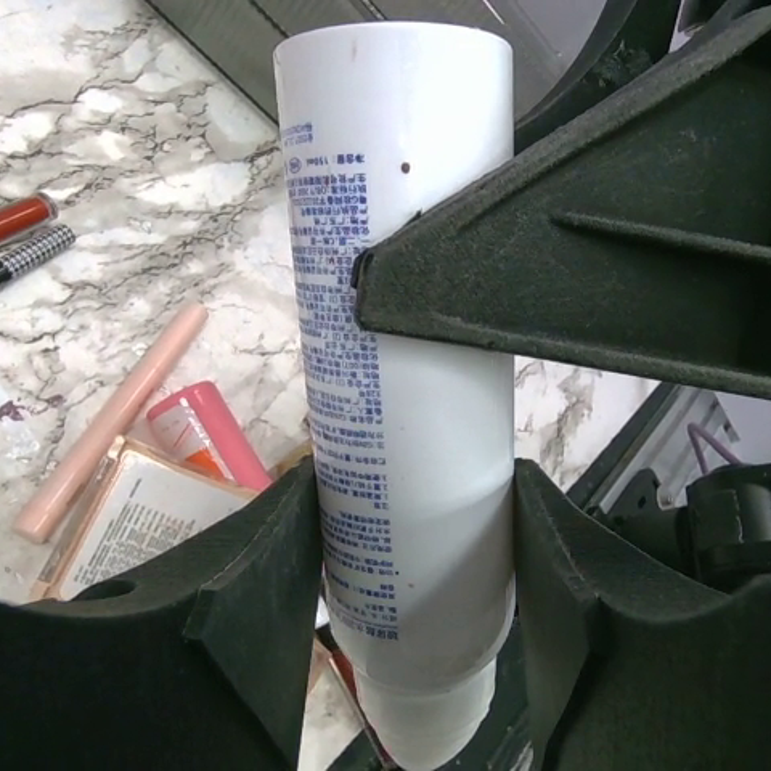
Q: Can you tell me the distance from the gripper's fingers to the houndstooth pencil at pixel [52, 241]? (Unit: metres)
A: 0.229 m away.
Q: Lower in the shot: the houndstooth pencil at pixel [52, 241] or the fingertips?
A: In the shot, the fingertips appear lower than the houndstooth pencil at pixel [52, 241].
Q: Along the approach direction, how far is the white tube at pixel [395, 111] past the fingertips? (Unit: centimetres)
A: About 1.6 cm along the axis.
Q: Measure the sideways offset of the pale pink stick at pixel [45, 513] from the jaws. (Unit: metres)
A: Maybe 0.149 m left.
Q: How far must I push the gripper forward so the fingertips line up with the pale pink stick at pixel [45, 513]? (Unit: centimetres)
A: 3.8 cm ahead.
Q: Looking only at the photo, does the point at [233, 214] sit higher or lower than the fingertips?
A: In the photo, the point at [233, 214] appears higher than the fingertips.
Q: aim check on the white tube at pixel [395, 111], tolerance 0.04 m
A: no
